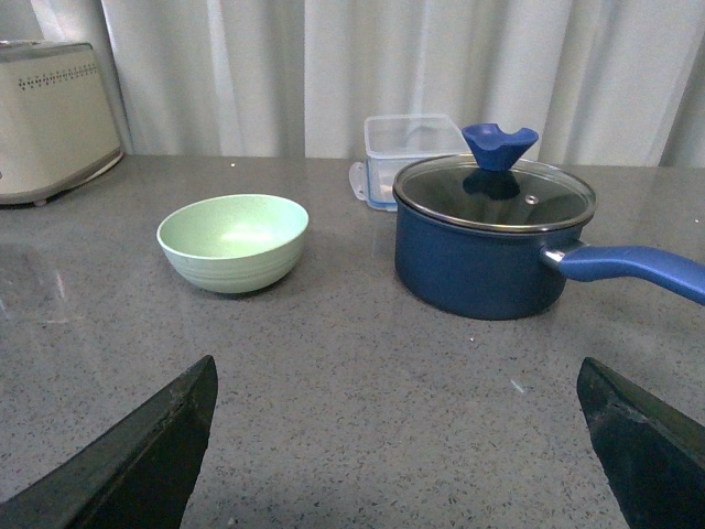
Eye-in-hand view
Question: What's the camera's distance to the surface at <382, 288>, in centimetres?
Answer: 40.9

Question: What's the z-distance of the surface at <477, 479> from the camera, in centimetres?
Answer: 24.3

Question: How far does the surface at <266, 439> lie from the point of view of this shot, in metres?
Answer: 0.267

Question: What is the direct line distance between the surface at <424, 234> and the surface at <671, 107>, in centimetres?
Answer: 59.2

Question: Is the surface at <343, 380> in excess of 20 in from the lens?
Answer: no

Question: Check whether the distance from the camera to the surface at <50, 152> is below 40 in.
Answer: yes

